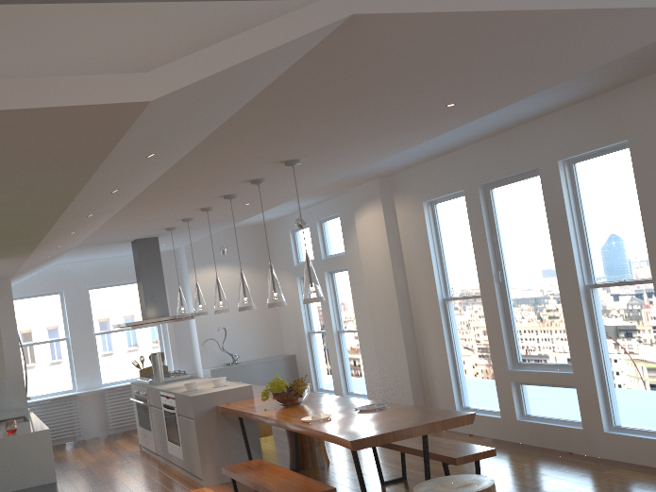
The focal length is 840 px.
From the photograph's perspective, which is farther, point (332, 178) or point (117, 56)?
point (332, 178)

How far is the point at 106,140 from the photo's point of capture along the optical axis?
2.97 metres

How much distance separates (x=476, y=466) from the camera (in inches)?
231

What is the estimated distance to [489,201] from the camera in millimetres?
7651

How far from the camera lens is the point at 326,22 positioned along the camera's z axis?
9.19ft

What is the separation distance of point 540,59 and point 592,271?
3061mm

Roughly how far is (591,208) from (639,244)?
1.74 feet

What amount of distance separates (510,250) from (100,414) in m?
7.00

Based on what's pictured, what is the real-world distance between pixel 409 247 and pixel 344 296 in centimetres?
206

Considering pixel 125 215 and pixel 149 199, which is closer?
pixel 149 199

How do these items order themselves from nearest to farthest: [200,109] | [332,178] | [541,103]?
[200,109], [541,103], [332,178]

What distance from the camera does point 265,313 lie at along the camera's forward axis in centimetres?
1253

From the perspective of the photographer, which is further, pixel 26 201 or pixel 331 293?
pixel 331 293

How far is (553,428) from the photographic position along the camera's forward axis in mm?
7127

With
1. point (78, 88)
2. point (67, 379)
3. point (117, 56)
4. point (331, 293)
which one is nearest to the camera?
point (78, 88)

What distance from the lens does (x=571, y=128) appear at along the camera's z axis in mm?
6509

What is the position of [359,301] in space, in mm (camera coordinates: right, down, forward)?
(371, 671, 10127)

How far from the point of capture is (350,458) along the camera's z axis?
7920 millimetres

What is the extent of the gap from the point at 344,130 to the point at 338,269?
5778mm

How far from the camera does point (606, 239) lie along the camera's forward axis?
6.48 metres

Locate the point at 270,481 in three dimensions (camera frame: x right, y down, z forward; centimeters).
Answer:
(-39, 160, 566)

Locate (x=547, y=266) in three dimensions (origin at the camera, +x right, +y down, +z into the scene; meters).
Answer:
(1.82, 0.17, 7.07)

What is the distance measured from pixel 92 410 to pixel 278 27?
10165 mm
